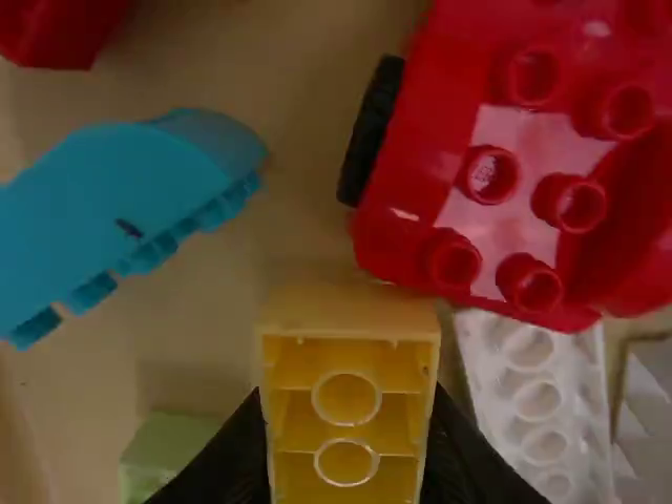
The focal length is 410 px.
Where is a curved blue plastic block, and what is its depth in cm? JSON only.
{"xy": [106, 215], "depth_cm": 6.8}
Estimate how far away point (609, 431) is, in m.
0.106
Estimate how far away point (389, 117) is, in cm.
6.7
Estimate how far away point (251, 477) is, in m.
0.069
